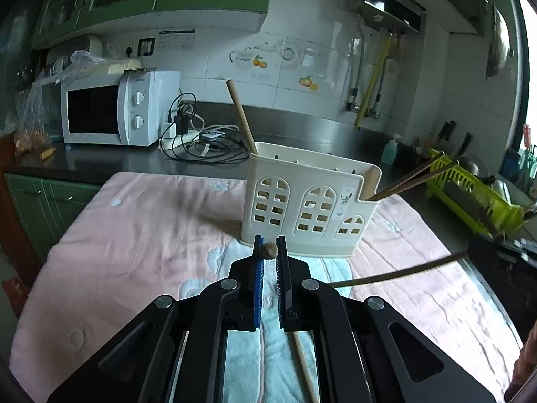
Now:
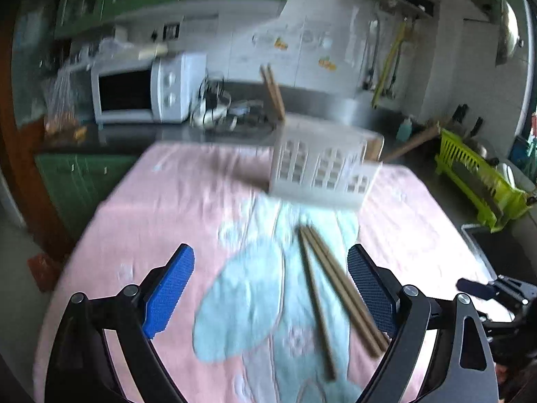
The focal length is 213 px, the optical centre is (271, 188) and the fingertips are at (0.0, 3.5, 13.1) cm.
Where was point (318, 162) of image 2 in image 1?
[302, 203]
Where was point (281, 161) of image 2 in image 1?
[256, 202]
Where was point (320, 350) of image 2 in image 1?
out of view
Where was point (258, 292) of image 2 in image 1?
[232, 371]
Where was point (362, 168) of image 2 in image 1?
[357, 208]
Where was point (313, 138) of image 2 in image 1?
[296, 174]
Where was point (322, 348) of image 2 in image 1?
out of view
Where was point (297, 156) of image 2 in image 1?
[276, 196]
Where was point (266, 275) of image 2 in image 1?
[241, 349]
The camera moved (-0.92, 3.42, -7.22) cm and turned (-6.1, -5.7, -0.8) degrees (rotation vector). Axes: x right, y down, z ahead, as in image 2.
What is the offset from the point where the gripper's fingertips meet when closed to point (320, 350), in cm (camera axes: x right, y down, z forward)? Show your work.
In image 1: out of view, so can't triangulate
Estimated depth ≈ 18.2 cm
Right of the camera ≈ 5.5 cm
Down from the camera ≈ 18.1 cm
Offset = (right, down, depth) - fingertips = (5.5, 18.1, 18.2) - (0.0, 3.5, 13.1) = (5.5, 14.6, 5.1) cm
Between the fingers? no
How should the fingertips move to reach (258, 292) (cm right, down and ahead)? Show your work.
In image 1: (232, 371)
Lens distortion: too large to triangulate
Estimated depth ≈ 23.7 cm
Right of the camera ≈ -1.5 cm
Down from the camera ≈ 12.6 cm
Offset = (right, down, depth) - fingertips = (-1.5, 12.6, 23.7) - (0.0, 3.5, 13.1) = (-1.5, 9.1, 10.6) cm
Between the fingers? no
